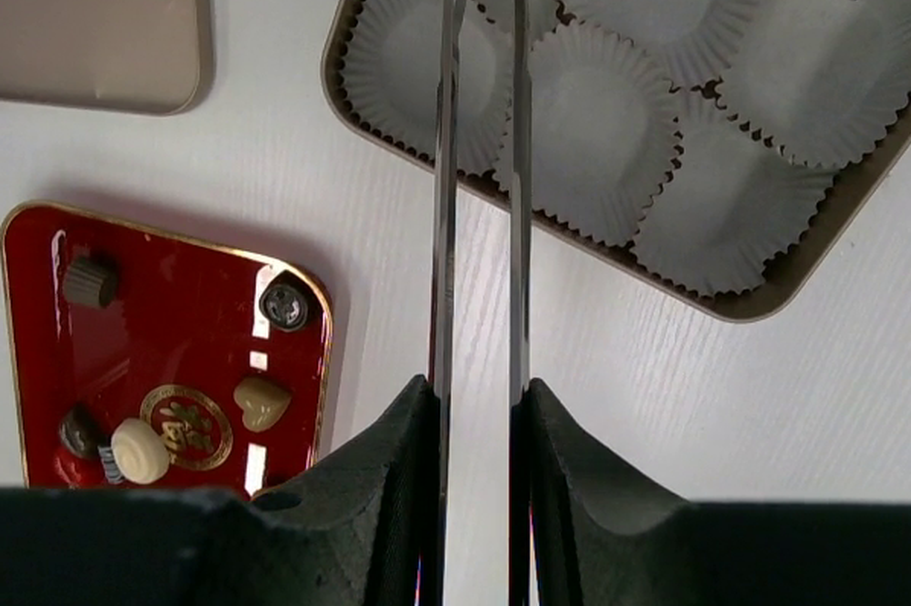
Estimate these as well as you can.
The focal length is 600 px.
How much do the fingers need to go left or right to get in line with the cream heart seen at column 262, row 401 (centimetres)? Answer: left 11.4 cm
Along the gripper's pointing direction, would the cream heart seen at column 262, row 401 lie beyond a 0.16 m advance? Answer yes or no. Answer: no
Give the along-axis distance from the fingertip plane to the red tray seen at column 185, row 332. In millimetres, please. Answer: about 108 mm
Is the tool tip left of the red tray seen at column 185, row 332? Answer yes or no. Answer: no
